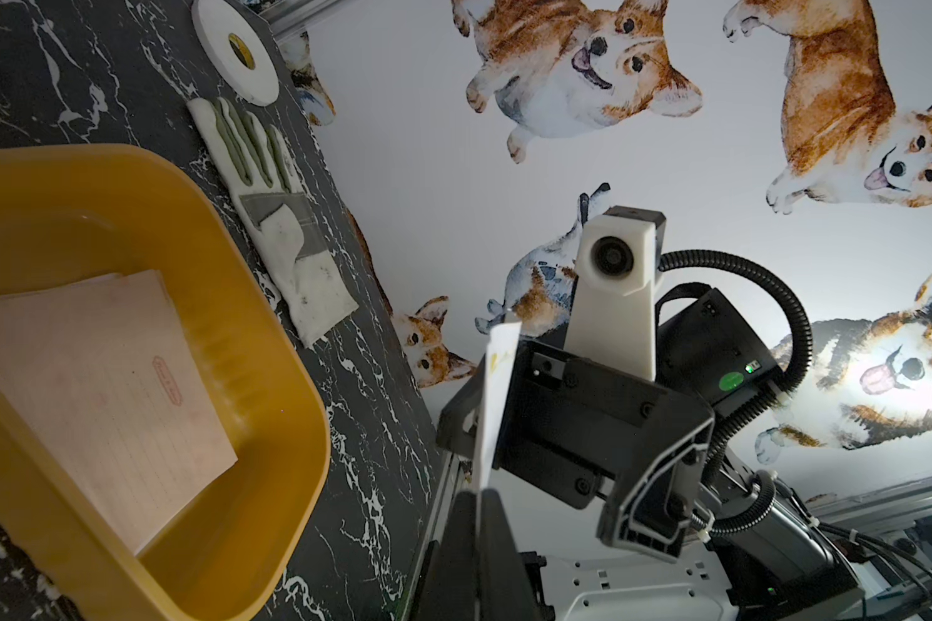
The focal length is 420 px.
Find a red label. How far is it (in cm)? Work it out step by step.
Location: (160, 364)
Endpoints: (155, 357), (180, 405)
Size in the image = sqrt((180 - 155)^2 + (405 - 357)^2) = 54 px
Physical size: about 3.1 cm
Distance from the camera = focal length * physical size / size in the image = 420 * 3.1 / 54 = 24.1 cm
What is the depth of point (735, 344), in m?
0.25
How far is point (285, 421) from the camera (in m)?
0.32
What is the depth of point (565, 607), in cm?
41.8
